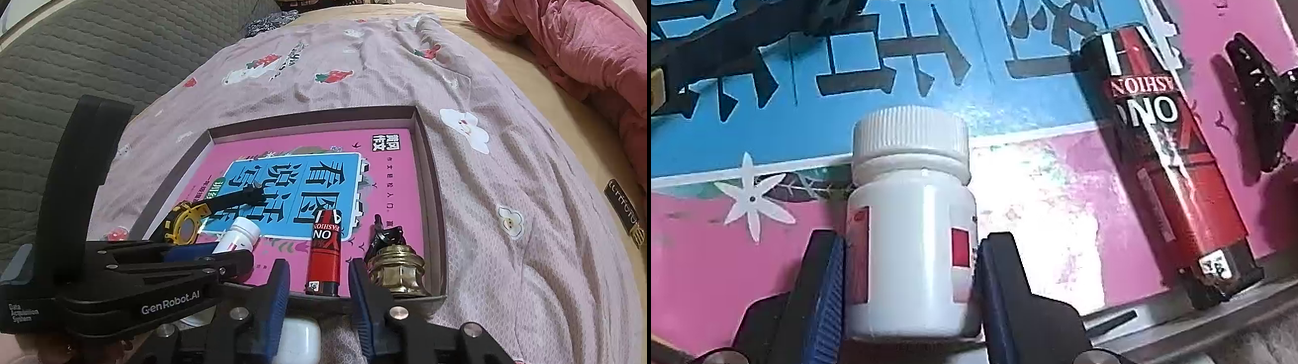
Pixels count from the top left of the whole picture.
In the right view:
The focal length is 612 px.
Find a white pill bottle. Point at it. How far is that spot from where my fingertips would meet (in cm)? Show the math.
Where the fingertips would meet: pixel (917, 251), depth: about 13.1 cm
White pill bottle: pixel (912, 234), depth: about 11.3 cm
Forward = object depth - fingertip depth = 11.3 - 13.1 = -1.8 cm
Right of the fingertips: about -0.1 cm
Down from the fingertips: about -0.8 cm
Straight-line distance = sqrt(forward^2 + right^2 + down^2) = sqrt((-1.8)^2 + (-0.1)^2 + (-0.8)^2) = 2.0 cm
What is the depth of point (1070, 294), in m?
0.138
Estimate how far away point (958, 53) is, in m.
0.162
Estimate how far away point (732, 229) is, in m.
0.132
